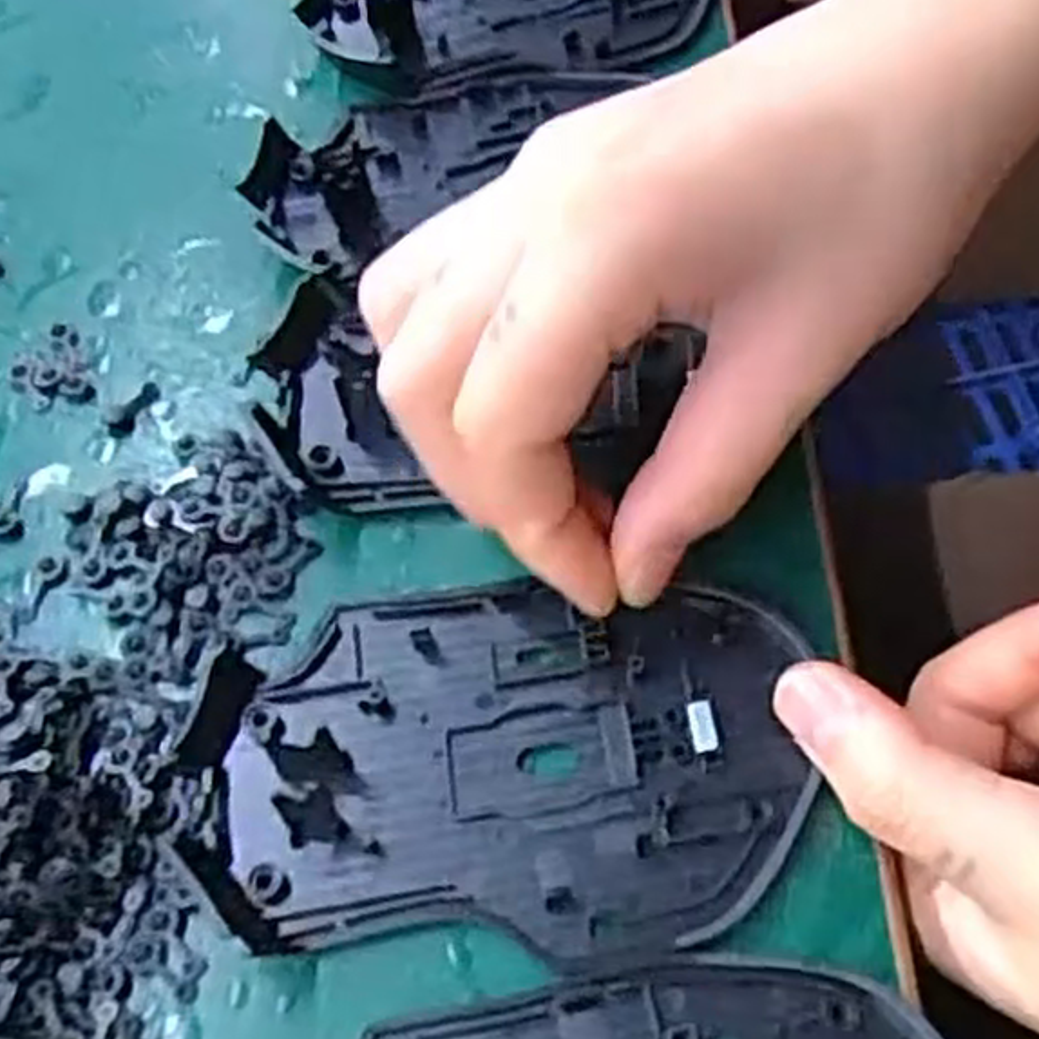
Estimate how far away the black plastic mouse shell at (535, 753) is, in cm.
24.1
